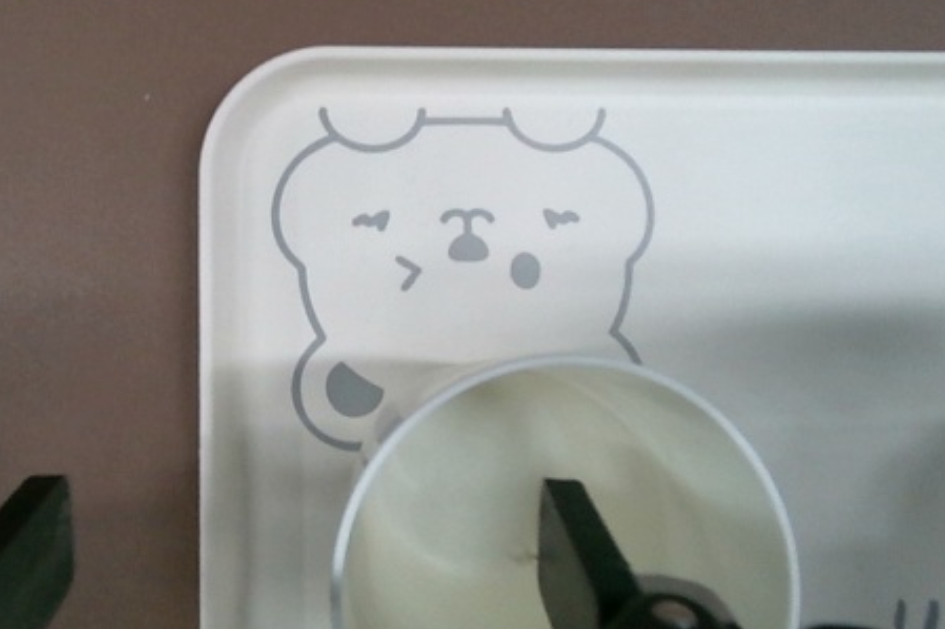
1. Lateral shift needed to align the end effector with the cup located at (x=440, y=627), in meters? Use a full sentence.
Laterally, the cup located at (x=440, y=627) lies away from the gripper tips by 0.031 meters right.
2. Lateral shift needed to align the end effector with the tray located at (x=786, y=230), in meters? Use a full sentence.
Laterally, the tray located at (x=786, y=230) lies away from the gripper tips by 0.129 meters right.
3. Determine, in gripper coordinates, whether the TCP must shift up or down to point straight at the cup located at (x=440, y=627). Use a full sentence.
In the end effector's frame, pointing straight at the cup located at (x=440, y=627) requires the gripper to move down.
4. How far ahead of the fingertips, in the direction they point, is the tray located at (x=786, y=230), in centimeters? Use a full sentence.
The remaining forward travel before the fingers are even with the tray located at (x=786, y=230) is 6.5 centimeters.
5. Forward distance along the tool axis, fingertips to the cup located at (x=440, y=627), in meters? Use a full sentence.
The approach depth from the fingertips to the cup located at (x=440, y=627) is about 0.033 meters.
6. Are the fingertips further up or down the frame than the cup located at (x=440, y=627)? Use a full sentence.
The fingertips are further up in the frame.
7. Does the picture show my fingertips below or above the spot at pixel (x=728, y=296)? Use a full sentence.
In the picture, the fingertips are below the spot at pixel (x=728, y=296).
